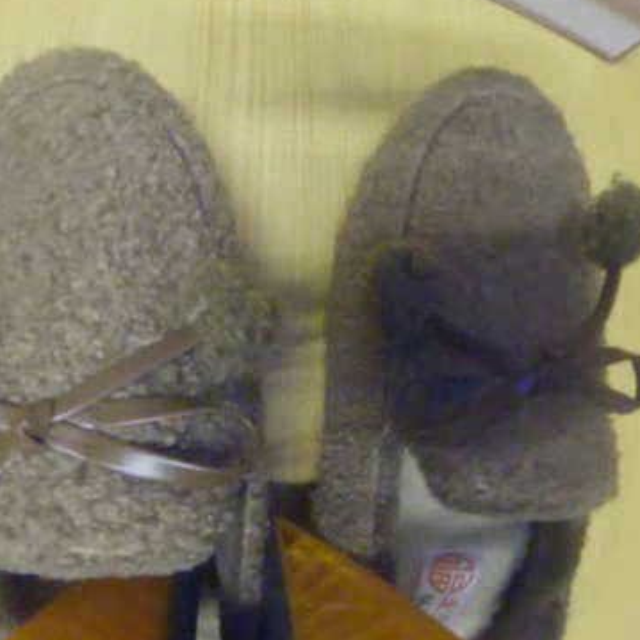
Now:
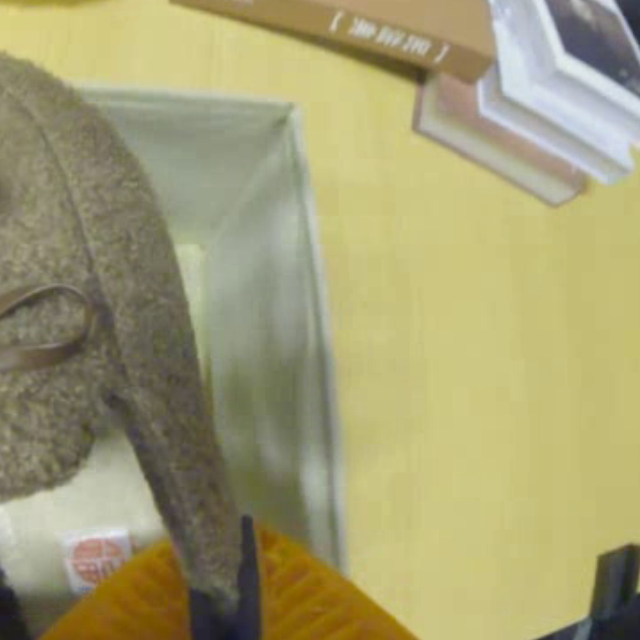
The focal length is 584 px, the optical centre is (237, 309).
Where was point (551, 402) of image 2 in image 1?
hidden
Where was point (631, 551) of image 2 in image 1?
out of view
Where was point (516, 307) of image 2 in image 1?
hidden
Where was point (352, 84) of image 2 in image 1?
out of view
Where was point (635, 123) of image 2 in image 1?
out of view
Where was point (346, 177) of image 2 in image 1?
[119, 8]
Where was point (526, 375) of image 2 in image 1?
hidden
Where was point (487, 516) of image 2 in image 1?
out of view
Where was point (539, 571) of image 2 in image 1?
out of view
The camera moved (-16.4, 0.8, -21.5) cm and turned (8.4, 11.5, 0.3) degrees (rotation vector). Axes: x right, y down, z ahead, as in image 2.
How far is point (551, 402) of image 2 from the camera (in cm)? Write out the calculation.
In image 1: hidden, so can't triangulate
Depth: about 42.3 cm
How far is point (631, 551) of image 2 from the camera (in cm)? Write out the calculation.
In image 1: out of view, so can't triangulate
Depth: about 41.1 cm
